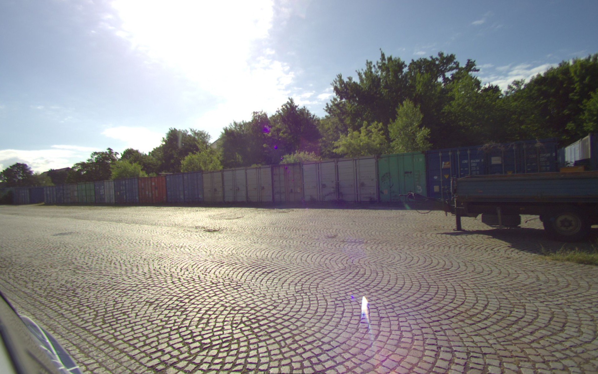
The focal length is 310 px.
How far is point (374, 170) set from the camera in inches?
653

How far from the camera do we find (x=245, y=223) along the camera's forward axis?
12693mm

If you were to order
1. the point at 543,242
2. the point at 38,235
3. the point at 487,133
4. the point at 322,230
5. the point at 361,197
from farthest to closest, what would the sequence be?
the point at 487,133
the point at 361,197
the point at 38,235
the point at 322,230
the point at 543,242

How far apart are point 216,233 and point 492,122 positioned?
33.1m

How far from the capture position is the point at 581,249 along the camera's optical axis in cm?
565

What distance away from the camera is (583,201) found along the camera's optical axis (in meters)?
6.53

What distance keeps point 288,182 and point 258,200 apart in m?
2.95

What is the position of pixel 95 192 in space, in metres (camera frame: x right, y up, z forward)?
(-23.49, -0.79, 36.61)

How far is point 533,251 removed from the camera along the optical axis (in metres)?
5.73

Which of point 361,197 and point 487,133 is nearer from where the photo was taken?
point 361,197

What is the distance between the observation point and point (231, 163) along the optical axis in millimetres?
51143

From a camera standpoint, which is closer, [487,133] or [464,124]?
[487,133]

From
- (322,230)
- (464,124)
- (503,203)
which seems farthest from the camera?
(464,124)

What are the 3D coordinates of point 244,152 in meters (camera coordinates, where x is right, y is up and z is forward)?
(-8.12, 5.21, 50.54)

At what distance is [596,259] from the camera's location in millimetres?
4890

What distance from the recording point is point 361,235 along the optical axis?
8556mm

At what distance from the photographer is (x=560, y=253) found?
527cm

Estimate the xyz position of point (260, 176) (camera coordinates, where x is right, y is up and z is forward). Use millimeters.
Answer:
(-2333, 595, 21295)

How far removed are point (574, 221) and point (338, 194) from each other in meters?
12.0

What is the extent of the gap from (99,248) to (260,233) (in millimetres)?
4507

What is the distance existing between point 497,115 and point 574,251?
110 ft

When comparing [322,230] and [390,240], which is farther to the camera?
[322,230]

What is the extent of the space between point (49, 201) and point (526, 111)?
62.0 metres
